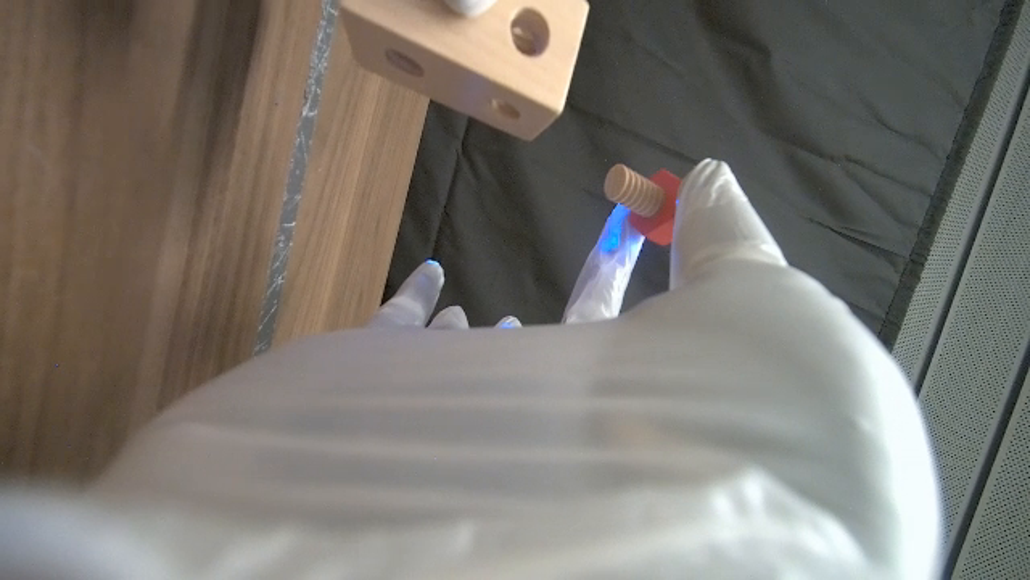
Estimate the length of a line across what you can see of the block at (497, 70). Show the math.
True size ≈ 5.9 cm
Edges: (372, 70), (572, 70)
Size in the image = 572 − 372 = 200 px
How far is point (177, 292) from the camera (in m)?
0.161
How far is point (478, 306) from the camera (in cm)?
51.2
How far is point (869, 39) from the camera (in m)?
0.548
